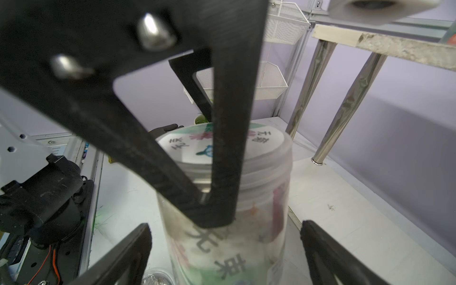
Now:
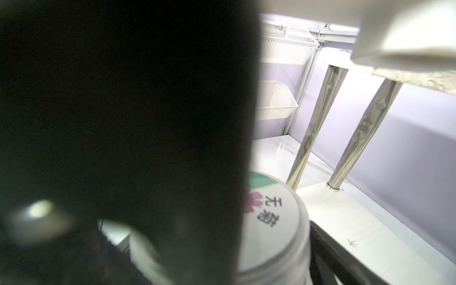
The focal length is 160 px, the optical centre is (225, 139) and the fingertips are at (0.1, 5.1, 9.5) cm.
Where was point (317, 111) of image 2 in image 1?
[306, 86]
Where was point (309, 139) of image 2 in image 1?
[297, 114]
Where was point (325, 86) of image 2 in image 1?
[314, 61]
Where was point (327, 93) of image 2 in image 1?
[316, 68]
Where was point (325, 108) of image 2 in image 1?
[314, 83]
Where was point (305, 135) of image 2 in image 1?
[293, 113]
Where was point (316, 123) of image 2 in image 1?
[304, 98]
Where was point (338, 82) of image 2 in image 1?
[326, 56]
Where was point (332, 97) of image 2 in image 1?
[320, 72]
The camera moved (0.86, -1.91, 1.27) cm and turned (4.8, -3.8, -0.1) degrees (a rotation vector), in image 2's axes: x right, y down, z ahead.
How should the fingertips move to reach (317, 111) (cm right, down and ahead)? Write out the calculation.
Match in image 1: (306, 86)
Lens distortion: small, but non-square pixels can throw off triangulation
Depth by eye ≈ 24.8 cm
Right of the camera ≈ 14.3 cm
Down from the camera ≈ -4.1 cm
Offset = (right, down, depth) - fingertips = (14.3, -4.1, 24.8) - (0.1, 5.1, 9.5) = (14.2, -9.2, 15.3) cm
Is that point where the fingertips would close? no
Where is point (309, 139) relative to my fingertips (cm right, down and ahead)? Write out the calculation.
Match in image 1: (297, 114)
Lens distortion: small, but non-square pixels can throw off triangulation
Depth by eye ≈ 26.9 cm
Right of the camera = (x - centre x) · depth / focal length = (309 - 225) · 26.9 / 160 = 14.1 cm
Down from the camera = (y - centre y) · depth / focal length = (139 - 139) · 26.9 / 160 = 0.0 cm
Offset = (right, down, depth) - fingertips = (14.1, 0.0, 26.9) - (0.1, 5.1, 9.5) = (14.0, -5.1, 17.4) cm
Is that point where the fingertips would close? no
